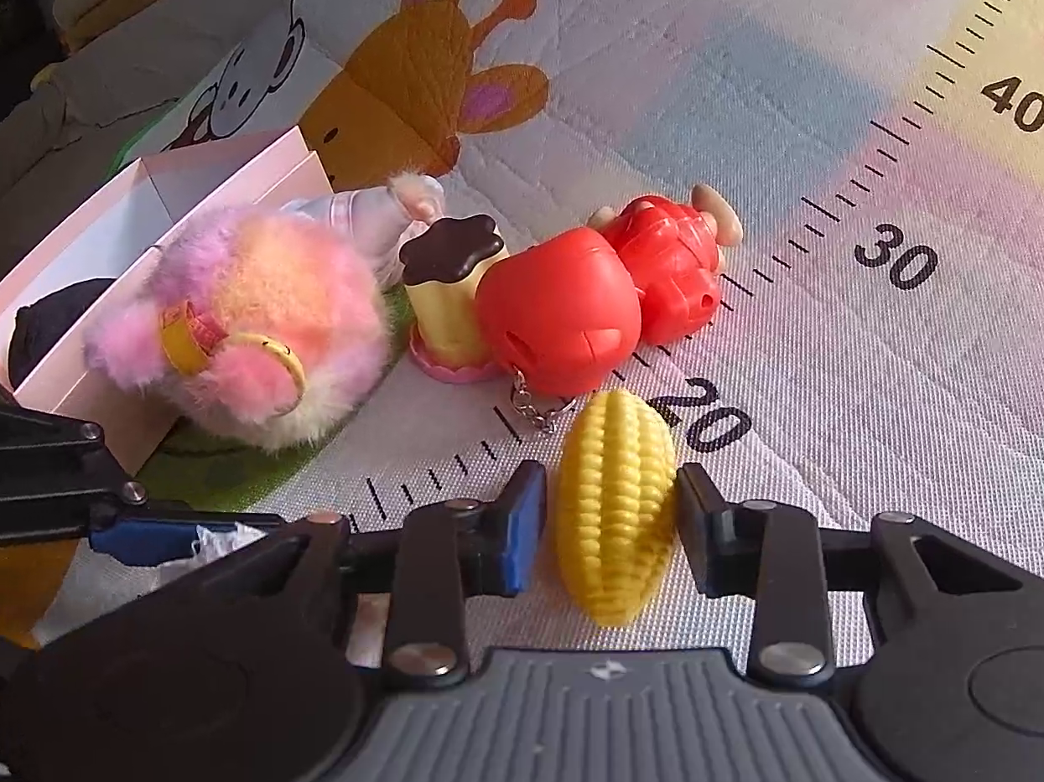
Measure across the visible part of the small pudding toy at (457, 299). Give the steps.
Physical size ≈ 5.4 cm
Endpoints: (449, 218), (465, 367)
Apparent size = √((465 - 449)² + (367 - 218)²) = 150 px
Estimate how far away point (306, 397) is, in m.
0.17
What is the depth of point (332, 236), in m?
0.19
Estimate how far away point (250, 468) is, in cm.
20.1
